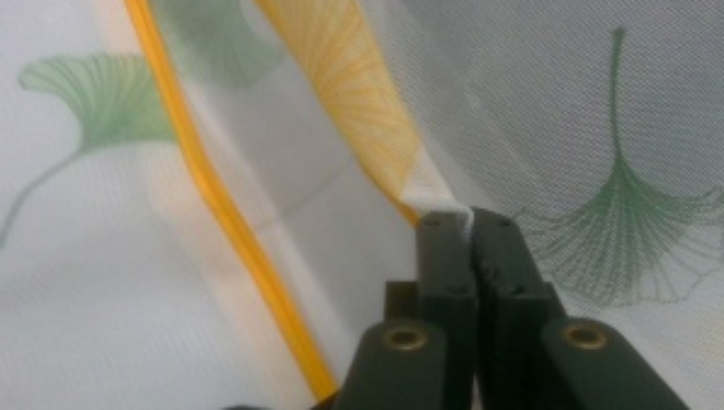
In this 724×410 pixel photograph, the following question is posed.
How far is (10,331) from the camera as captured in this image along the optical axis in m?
0.123

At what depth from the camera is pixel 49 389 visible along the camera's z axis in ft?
0.391

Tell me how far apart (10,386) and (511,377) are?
10.6 cm

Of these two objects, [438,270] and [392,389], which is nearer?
[392,389]

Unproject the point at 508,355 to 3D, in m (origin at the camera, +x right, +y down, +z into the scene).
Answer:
(0.022, 0.022, 0.076)

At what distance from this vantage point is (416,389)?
0.201 ft

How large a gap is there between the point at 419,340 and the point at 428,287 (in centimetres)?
1.2

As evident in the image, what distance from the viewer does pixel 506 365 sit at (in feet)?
0.251

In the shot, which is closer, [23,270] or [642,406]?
[642,406]

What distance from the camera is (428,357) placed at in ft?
0.217

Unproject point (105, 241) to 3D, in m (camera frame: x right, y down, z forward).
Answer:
(-0.062, 0.009, 0.134)

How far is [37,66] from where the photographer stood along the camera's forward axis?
0.149 m

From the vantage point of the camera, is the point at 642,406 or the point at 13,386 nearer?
the point at 642,406

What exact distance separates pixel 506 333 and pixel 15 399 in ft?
0.345

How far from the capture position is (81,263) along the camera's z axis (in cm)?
13.1

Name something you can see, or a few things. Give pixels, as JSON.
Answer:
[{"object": "bag", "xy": [676, 81]}, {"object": "zipper", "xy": [210, 185]}]

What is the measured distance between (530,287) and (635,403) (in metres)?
0.026

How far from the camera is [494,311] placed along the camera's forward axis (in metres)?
0.078
